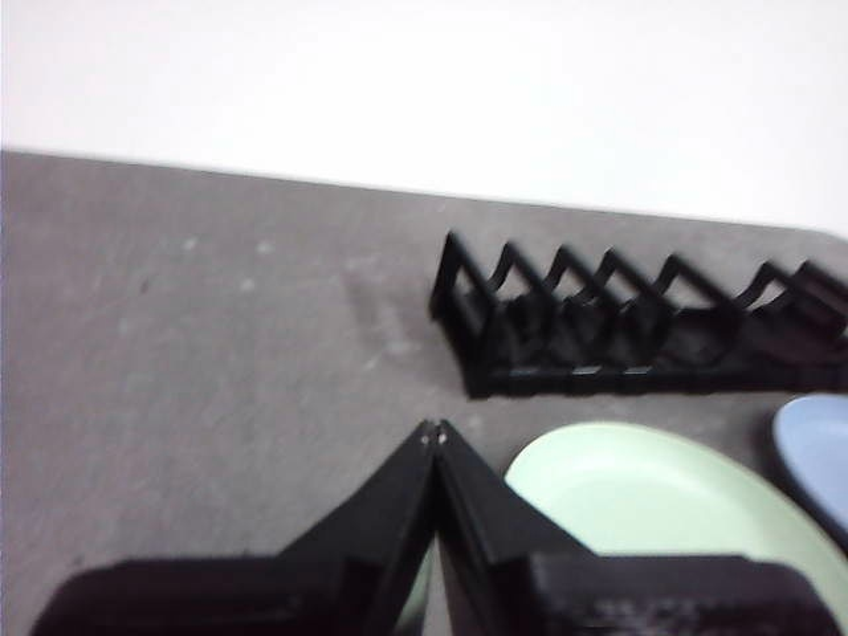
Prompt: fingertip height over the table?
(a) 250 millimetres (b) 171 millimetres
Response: (b) 171 millimetres

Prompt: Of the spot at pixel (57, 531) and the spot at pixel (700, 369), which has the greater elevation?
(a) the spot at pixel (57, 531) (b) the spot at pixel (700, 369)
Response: (b) the spot at pixel (700, 369)

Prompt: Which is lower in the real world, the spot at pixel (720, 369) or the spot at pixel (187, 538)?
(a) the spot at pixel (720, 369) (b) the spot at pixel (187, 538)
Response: (b) the spot at pixel (187, 538)

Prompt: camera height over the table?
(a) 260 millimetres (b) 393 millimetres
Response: (a) 260 millimetres

